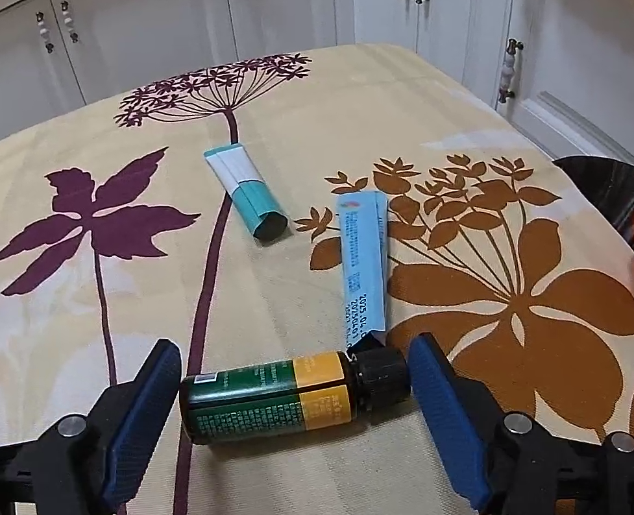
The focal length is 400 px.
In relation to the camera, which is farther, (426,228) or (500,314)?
(426,228)

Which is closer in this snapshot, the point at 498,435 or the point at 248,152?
the point at 498,435

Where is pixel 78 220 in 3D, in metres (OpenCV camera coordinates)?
(-0.138, -0.021, 0.200)

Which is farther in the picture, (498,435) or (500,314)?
(500,314)

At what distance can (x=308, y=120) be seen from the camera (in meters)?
0.248

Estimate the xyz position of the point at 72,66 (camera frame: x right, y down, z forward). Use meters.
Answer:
(-0.623, -0.489, 0.792)

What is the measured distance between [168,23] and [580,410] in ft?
3.521

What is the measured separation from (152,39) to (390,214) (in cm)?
96.2

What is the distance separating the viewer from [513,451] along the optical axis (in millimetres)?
69

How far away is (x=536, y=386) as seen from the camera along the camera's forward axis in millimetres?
125

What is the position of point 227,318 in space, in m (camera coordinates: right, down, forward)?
(-0.035, 0.024, 0.154)

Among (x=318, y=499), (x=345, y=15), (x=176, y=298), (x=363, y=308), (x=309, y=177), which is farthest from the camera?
(x=345, y=15)

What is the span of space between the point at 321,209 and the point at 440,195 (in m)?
0.060

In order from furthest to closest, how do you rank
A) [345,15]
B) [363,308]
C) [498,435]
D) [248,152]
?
[345,15] > [248,152] > [363,308] > [498,435]

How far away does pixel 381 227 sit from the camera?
0.552 ft

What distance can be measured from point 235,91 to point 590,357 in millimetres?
289

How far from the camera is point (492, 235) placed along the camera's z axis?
0.174m

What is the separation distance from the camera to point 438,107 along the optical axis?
0.827 feet

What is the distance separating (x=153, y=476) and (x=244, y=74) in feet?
0.986

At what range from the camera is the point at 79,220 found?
0.200 metres

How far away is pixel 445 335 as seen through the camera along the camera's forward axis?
143 millimetres

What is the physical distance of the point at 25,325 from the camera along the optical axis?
152 mm

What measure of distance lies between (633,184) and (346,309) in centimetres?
40.3
